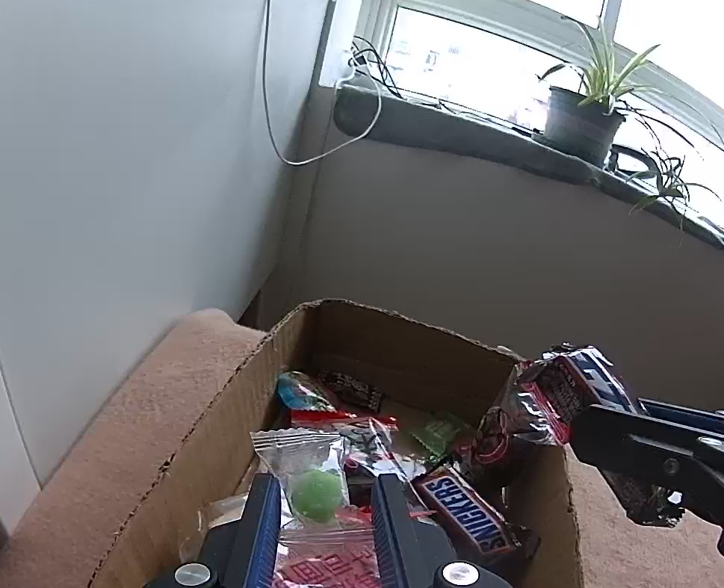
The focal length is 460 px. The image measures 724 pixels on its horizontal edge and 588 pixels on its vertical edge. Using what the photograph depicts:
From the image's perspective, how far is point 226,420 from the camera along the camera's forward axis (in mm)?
206

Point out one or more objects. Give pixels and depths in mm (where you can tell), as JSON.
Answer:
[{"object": "potted plant", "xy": [586, 119], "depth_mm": 700}, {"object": "cardboard box", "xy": [216, 426], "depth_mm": 196}, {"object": "clear-wrapped green candy", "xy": [317, 494]}]

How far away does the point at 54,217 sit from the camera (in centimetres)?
18.2

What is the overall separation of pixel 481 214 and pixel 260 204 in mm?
356

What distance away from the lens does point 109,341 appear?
26.6 centimetres

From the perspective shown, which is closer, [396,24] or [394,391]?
[394,391]

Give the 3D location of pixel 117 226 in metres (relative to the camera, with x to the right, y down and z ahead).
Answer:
(-0.144, -0.046, 0.247)

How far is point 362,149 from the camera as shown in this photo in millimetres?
710

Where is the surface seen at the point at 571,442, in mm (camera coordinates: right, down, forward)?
(67, 44, 129)

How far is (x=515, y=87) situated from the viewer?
134.3cm

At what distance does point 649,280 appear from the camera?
0.735 meters

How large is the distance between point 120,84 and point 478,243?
63.1cm

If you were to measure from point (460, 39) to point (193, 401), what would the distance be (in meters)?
1.429

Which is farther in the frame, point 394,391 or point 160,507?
point 394,391

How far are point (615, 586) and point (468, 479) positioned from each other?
0.127 m

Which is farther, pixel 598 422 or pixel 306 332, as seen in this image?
pixel 306 332

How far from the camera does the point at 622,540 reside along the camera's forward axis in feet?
0.810

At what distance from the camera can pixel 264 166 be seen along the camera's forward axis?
1.803 ft
